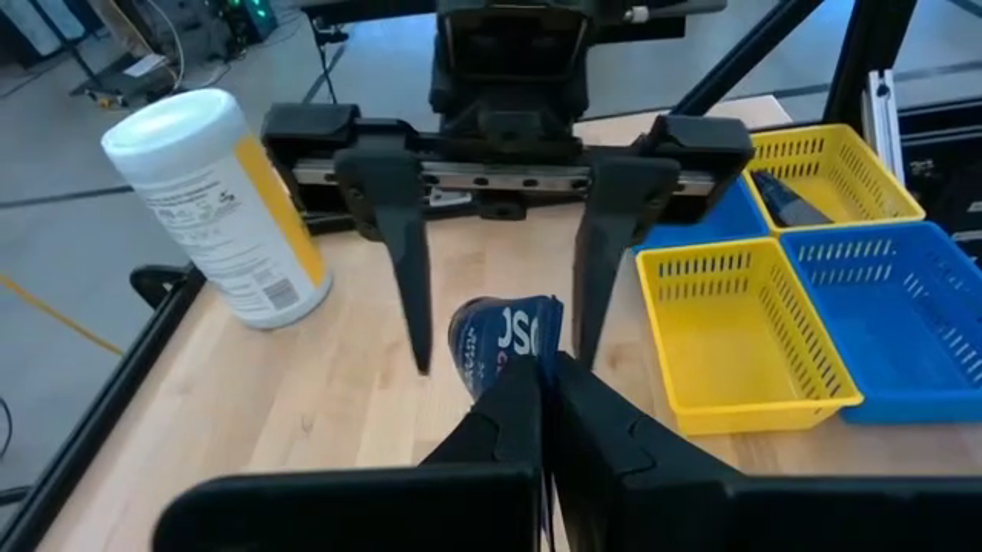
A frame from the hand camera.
Planning a pinch grasp: is the yellow basket at pixel (755, 376) narrower than the 0.3 m finger gap? Answer yes or no.
yes

What is the depth value of the yellow basket at pixel (755, 376)? I need it in m. Round it. Digits only.
0.37

